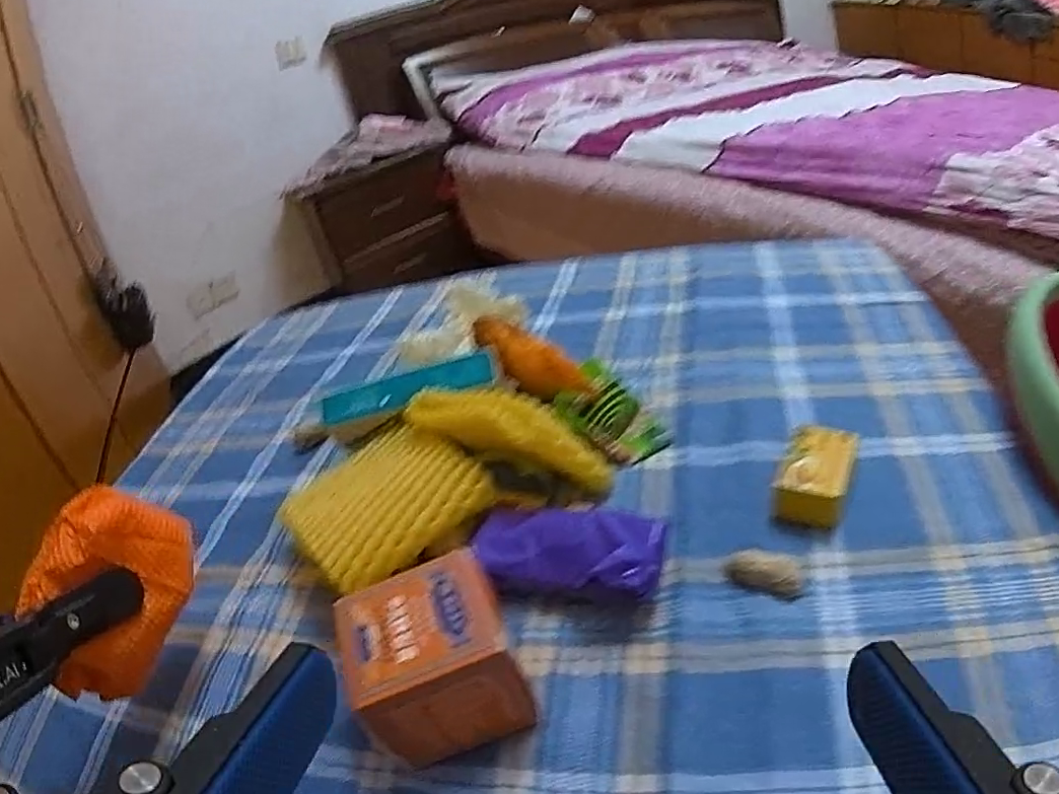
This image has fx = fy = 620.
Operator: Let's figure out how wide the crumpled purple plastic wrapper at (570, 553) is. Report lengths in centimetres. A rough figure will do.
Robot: 3 cm wide.
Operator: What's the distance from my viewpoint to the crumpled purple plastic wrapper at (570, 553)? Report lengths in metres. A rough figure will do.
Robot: Maybe 0.22 m.
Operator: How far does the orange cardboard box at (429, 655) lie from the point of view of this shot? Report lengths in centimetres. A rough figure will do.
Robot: Maybe 16 cm.
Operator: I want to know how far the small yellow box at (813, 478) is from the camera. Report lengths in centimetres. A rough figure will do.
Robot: Somewhere near 23 cm.
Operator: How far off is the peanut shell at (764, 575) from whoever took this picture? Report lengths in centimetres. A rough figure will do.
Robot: I'd say 21 cm.
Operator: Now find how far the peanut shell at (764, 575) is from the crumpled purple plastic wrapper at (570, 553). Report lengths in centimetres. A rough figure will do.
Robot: I get 7 cm.
